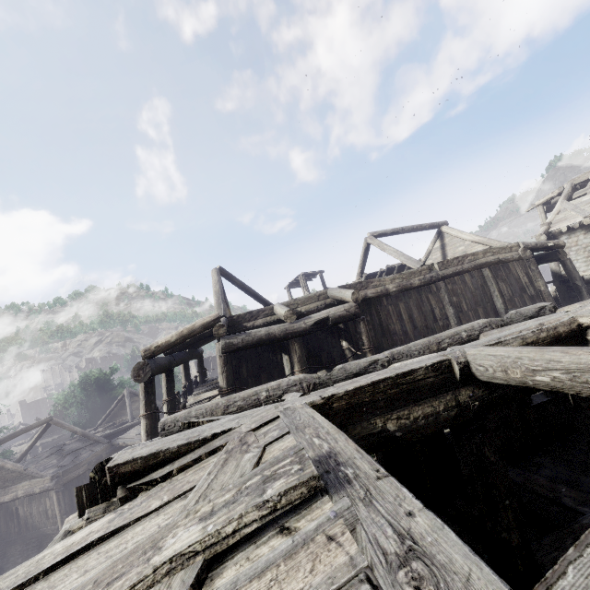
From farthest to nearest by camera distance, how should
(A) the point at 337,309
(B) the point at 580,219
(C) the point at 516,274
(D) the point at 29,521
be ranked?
1. (D) the point at 29,521
2. (B) the point at 580,219
3. (C) the point at 516,274
4. (A) the point at 337,309

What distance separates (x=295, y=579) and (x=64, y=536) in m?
2.89

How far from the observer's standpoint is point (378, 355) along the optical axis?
19.8 ft

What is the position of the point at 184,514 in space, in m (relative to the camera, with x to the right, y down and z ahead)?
(-0.69, 1.38, 1.85)

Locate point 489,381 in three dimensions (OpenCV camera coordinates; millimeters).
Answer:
(2386, 1055, 3609)

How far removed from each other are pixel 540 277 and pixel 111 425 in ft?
128

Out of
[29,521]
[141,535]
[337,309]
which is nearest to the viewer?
[141,535]

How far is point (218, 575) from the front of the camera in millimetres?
1393

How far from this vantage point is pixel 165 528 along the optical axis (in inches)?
71.2

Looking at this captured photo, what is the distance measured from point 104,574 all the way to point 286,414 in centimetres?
183

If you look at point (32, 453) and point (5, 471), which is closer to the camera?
point (5, 471)

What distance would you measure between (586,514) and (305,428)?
16.5 ft

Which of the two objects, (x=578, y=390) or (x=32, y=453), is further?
(x=32, y=453)

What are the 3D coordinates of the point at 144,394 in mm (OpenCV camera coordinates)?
(-4335, 2850, 8484)

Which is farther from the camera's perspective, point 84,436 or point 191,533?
point 84,436

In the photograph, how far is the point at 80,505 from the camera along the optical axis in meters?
2.92

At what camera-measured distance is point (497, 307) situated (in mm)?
12922

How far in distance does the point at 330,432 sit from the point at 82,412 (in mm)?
49581

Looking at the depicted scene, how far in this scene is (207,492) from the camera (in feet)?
6.86

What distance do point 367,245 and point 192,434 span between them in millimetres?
16514

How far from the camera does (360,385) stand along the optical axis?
355 cm

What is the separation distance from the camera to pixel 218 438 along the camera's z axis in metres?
3.18

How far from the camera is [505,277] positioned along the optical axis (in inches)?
522
